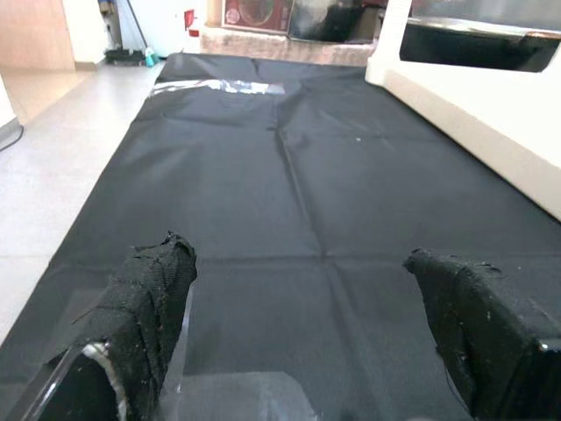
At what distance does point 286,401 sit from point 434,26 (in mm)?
793

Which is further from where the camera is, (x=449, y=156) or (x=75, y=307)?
(x=449, y=156)

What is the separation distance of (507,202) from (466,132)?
0.12 metres

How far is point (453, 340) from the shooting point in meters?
0.08

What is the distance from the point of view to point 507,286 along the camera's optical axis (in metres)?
0.07

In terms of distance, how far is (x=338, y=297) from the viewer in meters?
0.19

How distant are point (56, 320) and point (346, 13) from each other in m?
1.07

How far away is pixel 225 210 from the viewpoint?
9.83 inches

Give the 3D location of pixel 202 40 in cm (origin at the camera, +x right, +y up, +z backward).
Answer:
(-21.6, 46.5, -96.5)

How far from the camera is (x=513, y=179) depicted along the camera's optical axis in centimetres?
32.7

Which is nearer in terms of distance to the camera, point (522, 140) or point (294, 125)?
point (522, 140)

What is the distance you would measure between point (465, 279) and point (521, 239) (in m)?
0.22

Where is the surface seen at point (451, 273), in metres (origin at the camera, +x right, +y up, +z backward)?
(0.040, -0.014, -0.083)

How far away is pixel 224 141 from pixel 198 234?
146 mm

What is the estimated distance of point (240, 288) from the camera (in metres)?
0.19

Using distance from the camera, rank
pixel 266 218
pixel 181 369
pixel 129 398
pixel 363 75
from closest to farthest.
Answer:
pixel 129 398 < pixel 181 369 < pixel 266 218 < pixel 363 75

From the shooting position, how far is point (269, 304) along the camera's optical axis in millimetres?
184

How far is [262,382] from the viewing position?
0.15 metres

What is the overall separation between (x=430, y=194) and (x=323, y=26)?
85.0cm

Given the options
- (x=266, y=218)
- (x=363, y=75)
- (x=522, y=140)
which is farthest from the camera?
(x=363, y=75)

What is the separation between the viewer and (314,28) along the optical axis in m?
0.98

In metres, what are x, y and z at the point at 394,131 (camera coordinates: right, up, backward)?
(0.133, 0.096, -0.422)

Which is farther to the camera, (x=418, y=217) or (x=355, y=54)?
(x=355, y=54)
